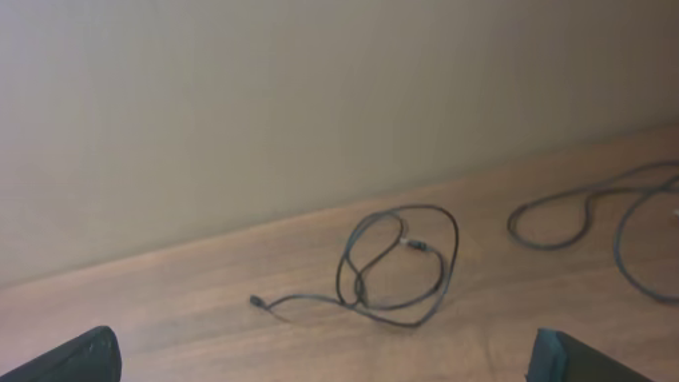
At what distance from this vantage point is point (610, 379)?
0.072 metres

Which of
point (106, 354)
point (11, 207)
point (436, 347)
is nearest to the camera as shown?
point (106, 354)

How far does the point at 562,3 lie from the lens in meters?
0.548

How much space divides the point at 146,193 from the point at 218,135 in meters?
0.159

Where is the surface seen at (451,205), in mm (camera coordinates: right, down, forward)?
(150, 19, 588)

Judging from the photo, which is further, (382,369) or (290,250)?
(290,250)

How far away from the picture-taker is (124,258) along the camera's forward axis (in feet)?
2.361

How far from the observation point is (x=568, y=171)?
0.577m

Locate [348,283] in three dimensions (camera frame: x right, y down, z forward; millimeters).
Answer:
(10, 108, 507)

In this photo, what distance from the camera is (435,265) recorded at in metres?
0.494

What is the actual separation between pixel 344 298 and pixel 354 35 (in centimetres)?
33.3

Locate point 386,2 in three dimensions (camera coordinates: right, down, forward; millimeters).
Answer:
(59, -238, 546)

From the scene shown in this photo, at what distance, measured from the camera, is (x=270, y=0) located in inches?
21.38

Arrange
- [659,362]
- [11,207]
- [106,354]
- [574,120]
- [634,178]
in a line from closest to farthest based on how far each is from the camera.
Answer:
[106,354]
[659,362]
[634,178]
[574,120]
[11,207]

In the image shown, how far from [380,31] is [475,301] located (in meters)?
0.352

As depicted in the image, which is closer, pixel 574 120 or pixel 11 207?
pixel 574 120

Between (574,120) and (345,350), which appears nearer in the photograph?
(345,350)

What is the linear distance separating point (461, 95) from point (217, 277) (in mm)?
422

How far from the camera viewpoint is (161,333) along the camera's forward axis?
1.712ft

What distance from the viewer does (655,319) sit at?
0.360 meters

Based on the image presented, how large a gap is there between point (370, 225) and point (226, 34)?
0.318 m

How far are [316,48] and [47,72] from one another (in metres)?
0.371

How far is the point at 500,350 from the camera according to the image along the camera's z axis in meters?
0.375
